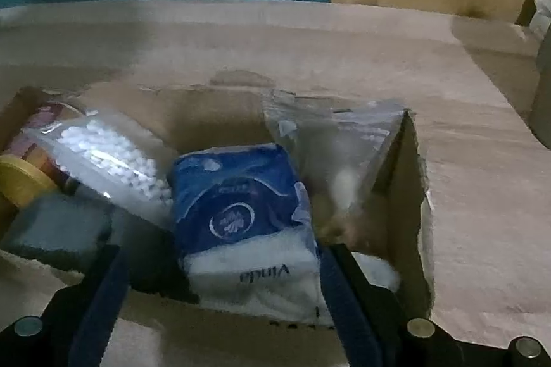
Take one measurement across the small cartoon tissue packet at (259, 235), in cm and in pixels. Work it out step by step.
True span ~ 5.6 cm
Edge pixels: (176, 247), (311, 229)
Span in the image = sqrt((311 - 176)**2 + (247 - 229)**2) = 136 px
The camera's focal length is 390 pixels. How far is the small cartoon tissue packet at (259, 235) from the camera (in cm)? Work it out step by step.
Depth = focal length * true span / span in the image = 390 * 5.6 / 136 = 16.1 cm
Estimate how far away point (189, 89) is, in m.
0.221
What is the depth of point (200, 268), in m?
0.147
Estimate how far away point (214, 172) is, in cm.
18.2
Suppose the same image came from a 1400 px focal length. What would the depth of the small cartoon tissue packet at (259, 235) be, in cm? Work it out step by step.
Depth = focal length * true span / span in the image = 1400 * 5.6 / 136 = 57.6 cm
